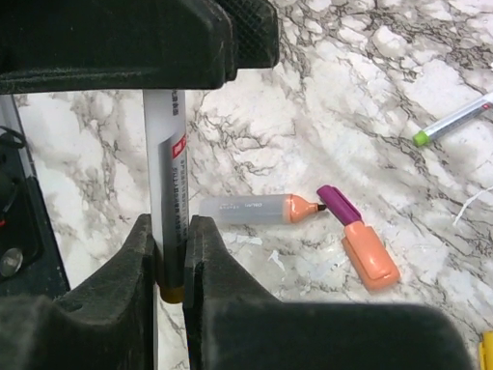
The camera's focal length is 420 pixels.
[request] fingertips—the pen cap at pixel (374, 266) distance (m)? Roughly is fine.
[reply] roughly 0.18 metres
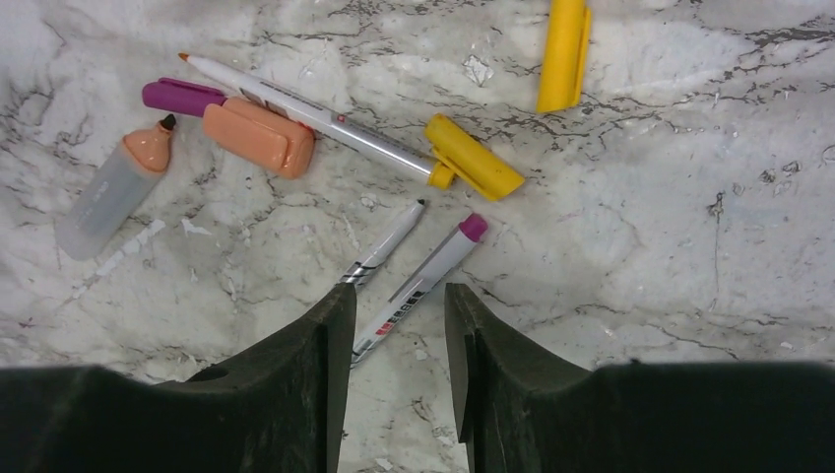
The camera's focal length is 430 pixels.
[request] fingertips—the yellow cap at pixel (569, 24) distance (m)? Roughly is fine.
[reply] roughly 0.11 metres
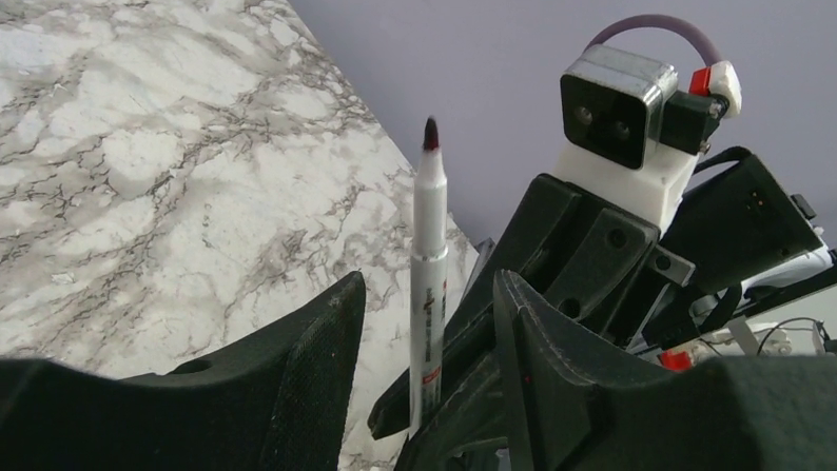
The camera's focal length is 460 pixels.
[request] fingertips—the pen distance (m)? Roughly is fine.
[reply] roughly 0.03 metres
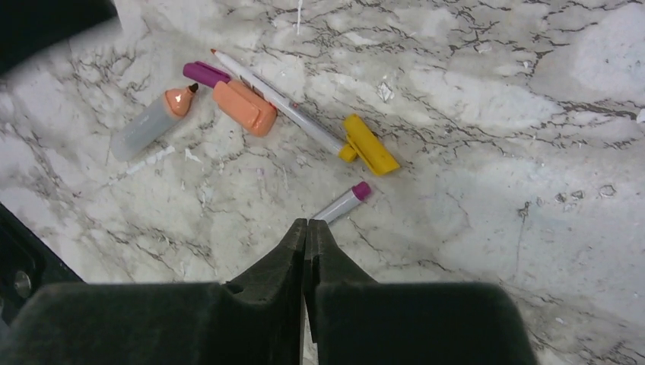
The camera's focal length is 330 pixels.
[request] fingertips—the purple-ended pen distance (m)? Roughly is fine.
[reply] roughly 0.06 metres
